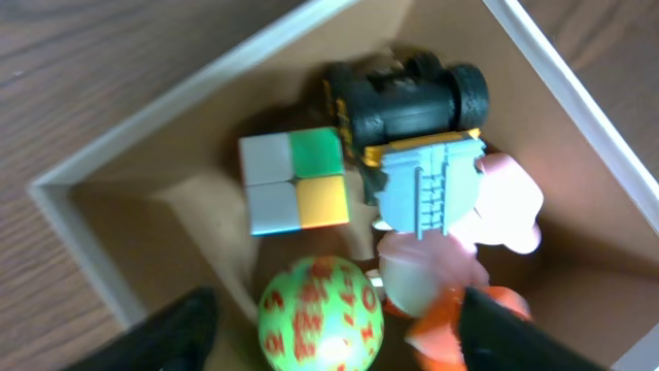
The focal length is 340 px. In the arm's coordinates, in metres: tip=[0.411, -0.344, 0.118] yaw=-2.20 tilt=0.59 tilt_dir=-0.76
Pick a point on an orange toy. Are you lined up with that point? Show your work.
Orange toy: pixel (438, 330)
Spot straight below the gripper: (319, 276)
Error right in the picture ≈ 0.055 m
Error up in the picture ≈ -0.025 m
Picture right, in the arm's axes = (cos(yaw), sin(yaw)) = (cos(-2.20), sin(-2.20)) = (-0.589, -0.808)
Picture up, in the arm's axes = (-sin(yaw), cos(yaw)) = (0.808, -0.589)
Move = error right · picture right + error up · picture up = 0.055 · (-0.589, -0.808) + (-0.025) · (0.808, -0.589) = (-0.053, -0.030) m
Target = tip + move = (0.411, -0.344) + (-0.053, -0.030) = (0.358, -0.374) m
Length of the move = √((-0.053)² + (-0.030)²) = 0.061 m
Lined up (within 0.02 m)? 0.061 ≥ 0.02, so no
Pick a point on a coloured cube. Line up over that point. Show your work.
Coloured cube: pixel (296, 179)
Spot straight below the gripper: (319, 276)
Error right in the picture ≈ -0.012 m
Error up in the picture ≈ 0.046 m
Picture right, in the arm's axes = (cos(yaw), sin(yaw)) = (cos(-2.20), sin(-2.20)) = (-0.589, -0.808)
Picture up, in the arm's axes = (-sin(yaw), cos(yaw)) = (0.808, -0.589)
Move = error right · picture right + error up · picture up = -0.012 · (-0.589, -0.808) + 0.046 · (0.808, -0.589) = (0.044, -0.017) m
Target = tip + move = (0.411, -0.344) + (0.044, -0.017) = (0.455, -0.361) m
Length of the move = √(0.044² + (-0.017)²) = 0.047 m
Lined up already (within 0.02 m)? 0.047 ≥ 0.02, so no
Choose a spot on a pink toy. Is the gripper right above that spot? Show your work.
Pink toy: pixel (505, 201)
Spot straight below the gripper: (319, 276)
Error right in the picture ≈ 0.089 m
Error up in the picture ≈ 0.035 m
Picture right, in the arm's axes = (cos(yaw), sin(yaw)) = (cos(-2.20), sin(-2.20)) = (-0.589, -0.808)
Picture up, in the arm's axes = (-sin(yaw), cos(yaw)) = (0.808, -0.589)
Move = error right · picture right + error up · picture up = 0.089 · (-0.589, -0.808) + 0.035 · (0.808, -0.589) = (-0.024, -0.093) m
Target = tip + move = (0.411, -0.344) + (-0.024, -0.093) = (0.387, -0.437) m
Length of the move = √((-0.024)² + (-0.093)²) = 0.096 m
Lined up (within 0.02 m)? 0.096 ≥ 0.02, so no
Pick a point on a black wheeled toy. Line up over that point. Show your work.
Black wheeled toy: pixel (412, 98)
Spot straight below the gripper: (319, 276)
Error right in the picture ≈ 0.037 m
Error up in the picture ≈ 0.078 m
Picture right, in the arm's axes = (cos(yaw), sin(yaw)) = (cos(-2.20), sin(-2.20)) = (-0.589, -0.808)
Picture up, in the arm's axes = (-sin(yaw), cos(yaw)) = (0.808, -0.589)
Move = error right · picture right + error up · picture up = 0.037 · (-0.589, -0.808) + 0.078 · (0.808, -0.589) = (0.041, -0.076) m
Target = tip + move = (0.411, -0.344) + (0.041, -0.076) = (0.452, -0.420) m
Length of the move = √(0.041² + (-0.076)²) = 0.086 m
Lined up already (within 0.02 m)? 0.086 ≥ 0.02, so no
